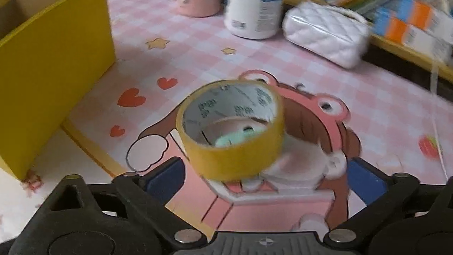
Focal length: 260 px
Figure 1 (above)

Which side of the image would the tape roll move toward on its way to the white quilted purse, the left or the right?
right
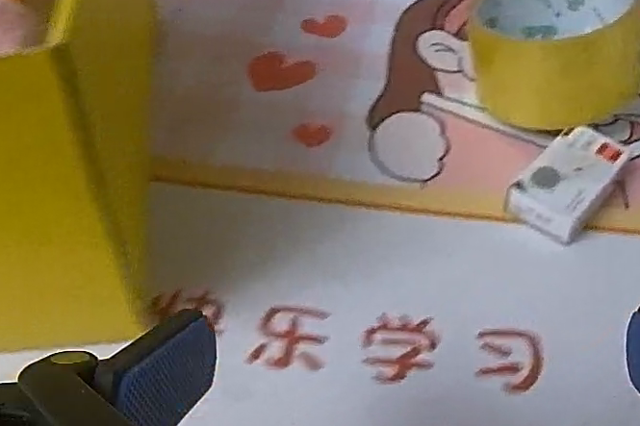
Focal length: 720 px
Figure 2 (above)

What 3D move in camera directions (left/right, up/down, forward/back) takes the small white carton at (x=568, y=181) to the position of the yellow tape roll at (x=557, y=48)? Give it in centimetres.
left 0.2 cm, up 5.5 cm, forward 1.0 cm
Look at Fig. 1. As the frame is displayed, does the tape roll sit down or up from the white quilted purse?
down
